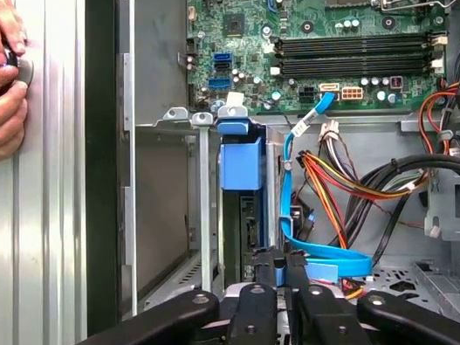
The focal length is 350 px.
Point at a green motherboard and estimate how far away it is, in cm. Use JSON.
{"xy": [286, 37], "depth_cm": 33.2}
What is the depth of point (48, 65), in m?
0.39
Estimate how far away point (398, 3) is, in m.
0.31
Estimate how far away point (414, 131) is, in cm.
32.3
